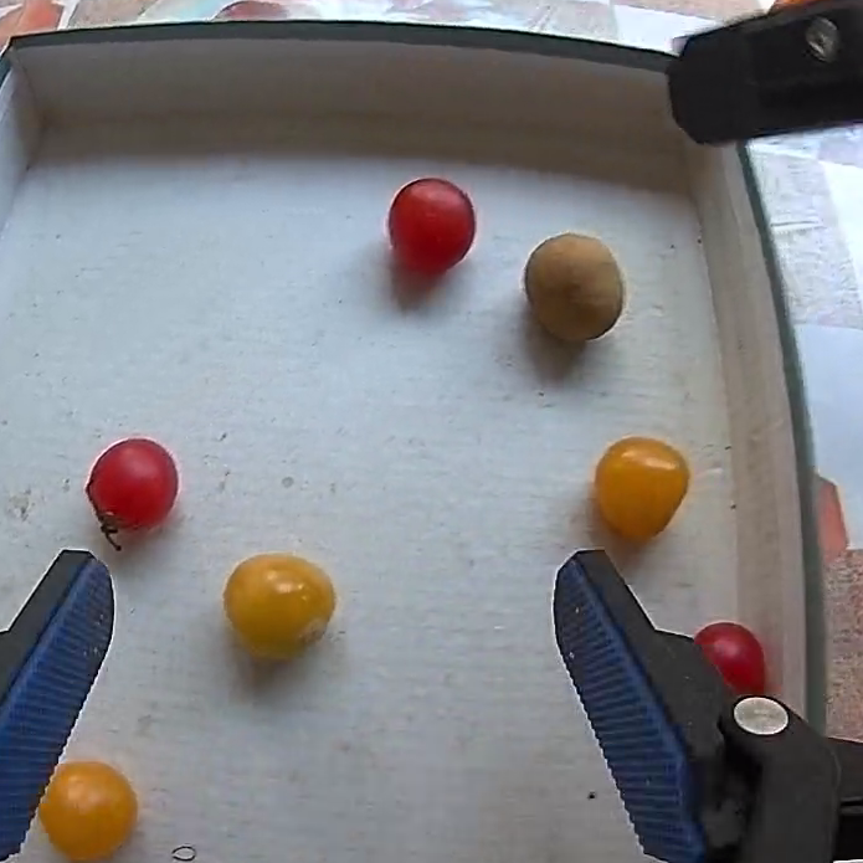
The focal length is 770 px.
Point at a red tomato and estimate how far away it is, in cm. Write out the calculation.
Location: (433, 221)
Opposite edges: (431, 178), (431, 275)
Apparent span = 275 − 178 = 97 px
Real span ≈ 2.4 cm
Distance from the camera = focal length × real span ÷ apparent span = 770 × 2.4 ÷ 97 = 19.1 cm
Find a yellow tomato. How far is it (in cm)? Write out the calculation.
Location: (275, 596)
Opposite edges: (225, 606), (334, 606)
Apparent span = 334 − 225 = 109 px
Real span ≈ 2.2 cm
Distance from the camera = focal length × real span ÷ apparent span = 770 × 2.2 ÷ 109 = 15.5 cm
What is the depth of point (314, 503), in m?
0.170
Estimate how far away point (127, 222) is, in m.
0.207
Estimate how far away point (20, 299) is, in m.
0.199
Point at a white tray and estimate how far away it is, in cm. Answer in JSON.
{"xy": [157, 255], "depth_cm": 20.2}
